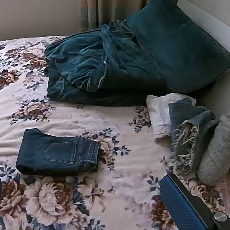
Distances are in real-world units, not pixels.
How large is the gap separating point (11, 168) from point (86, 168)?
296mm

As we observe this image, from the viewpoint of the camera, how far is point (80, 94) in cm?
89.4

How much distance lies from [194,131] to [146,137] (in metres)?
0.215

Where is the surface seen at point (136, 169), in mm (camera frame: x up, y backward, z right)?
(-208, -706, 86)

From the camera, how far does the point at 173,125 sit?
0.761 metres

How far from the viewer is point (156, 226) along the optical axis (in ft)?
1.816

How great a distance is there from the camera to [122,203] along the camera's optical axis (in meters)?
0.606

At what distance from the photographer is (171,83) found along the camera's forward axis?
35.46 inches

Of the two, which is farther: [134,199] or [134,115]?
[134,115]

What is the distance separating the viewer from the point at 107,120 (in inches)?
33.86

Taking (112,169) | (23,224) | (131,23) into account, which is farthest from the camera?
(131,23)

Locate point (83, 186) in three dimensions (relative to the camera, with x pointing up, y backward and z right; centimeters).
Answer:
(-25.0, -63.2, -10.6)

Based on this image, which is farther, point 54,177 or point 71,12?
point 71,12

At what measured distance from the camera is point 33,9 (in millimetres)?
1385

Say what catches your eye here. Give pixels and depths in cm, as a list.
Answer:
- pants (58, 153): 68.1 cm

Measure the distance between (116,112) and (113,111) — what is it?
0.015 m

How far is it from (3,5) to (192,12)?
1579 millimetres

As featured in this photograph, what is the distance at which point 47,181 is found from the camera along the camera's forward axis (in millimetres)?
620
